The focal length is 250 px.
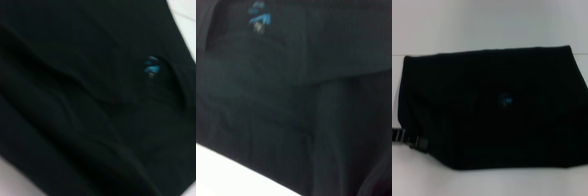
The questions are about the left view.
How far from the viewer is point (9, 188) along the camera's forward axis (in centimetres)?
18.3

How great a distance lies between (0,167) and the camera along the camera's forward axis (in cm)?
18.4

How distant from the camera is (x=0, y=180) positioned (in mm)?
181

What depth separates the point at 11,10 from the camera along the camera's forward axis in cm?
25.3

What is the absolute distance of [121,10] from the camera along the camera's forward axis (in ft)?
1.317
